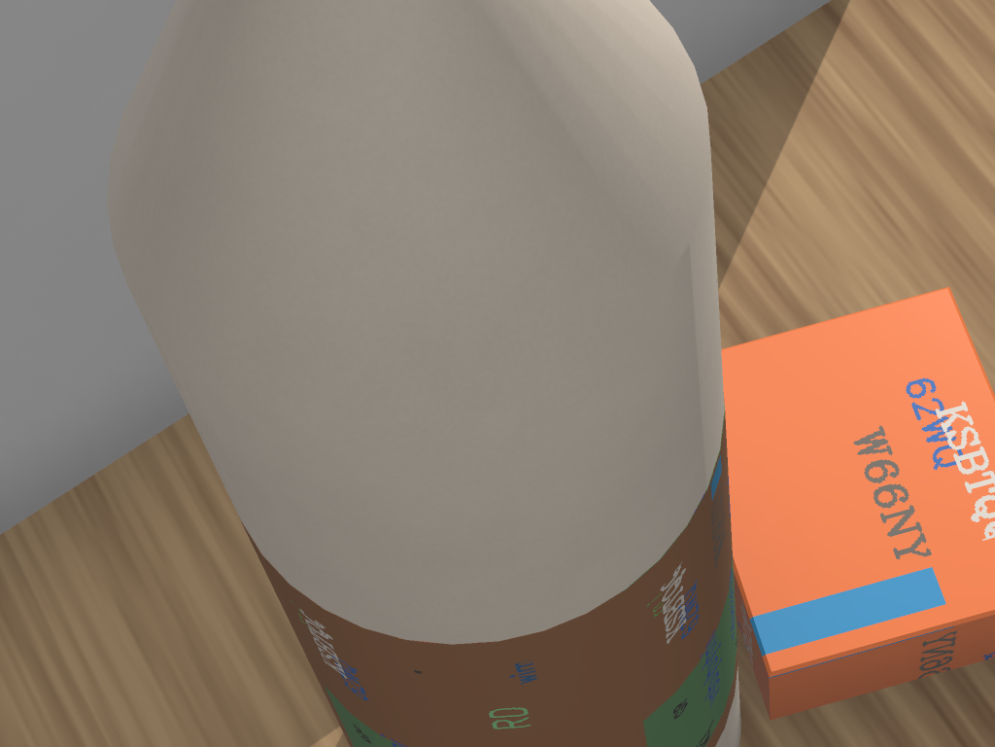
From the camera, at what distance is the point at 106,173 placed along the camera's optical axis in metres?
0.495

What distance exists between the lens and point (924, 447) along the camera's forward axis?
52.4cm

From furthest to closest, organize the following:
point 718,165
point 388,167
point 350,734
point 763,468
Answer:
1. point 718,165
2. point 763,468
3. point 350,734
4. point 388,167

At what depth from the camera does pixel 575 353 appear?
309 millimetres

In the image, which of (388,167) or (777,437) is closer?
(388,167)

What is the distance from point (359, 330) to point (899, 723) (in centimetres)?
26.2

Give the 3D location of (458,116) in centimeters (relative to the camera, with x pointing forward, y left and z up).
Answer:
(28.7, 0.5, 3.2)

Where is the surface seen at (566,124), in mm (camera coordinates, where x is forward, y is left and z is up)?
(297, -9, 32)

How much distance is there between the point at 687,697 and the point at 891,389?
0.122m

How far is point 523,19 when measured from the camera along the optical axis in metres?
0.289

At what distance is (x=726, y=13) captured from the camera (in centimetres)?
59.7

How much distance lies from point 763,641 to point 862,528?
35 mm

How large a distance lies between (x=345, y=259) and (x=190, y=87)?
0.030 metres

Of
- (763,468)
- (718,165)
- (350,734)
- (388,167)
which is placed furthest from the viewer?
(718,165)

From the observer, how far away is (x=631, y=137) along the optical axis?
30.7cm

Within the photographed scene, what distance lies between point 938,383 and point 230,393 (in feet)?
0.844

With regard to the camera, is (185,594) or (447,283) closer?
(447,283)

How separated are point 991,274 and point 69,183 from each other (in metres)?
0.234

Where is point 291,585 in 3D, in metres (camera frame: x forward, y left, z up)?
(0.384, 0.035, -0.036)

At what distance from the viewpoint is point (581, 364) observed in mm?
310

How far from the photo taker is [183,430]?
1.907 feet

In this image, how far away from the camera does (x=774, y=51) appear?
61.8 cm
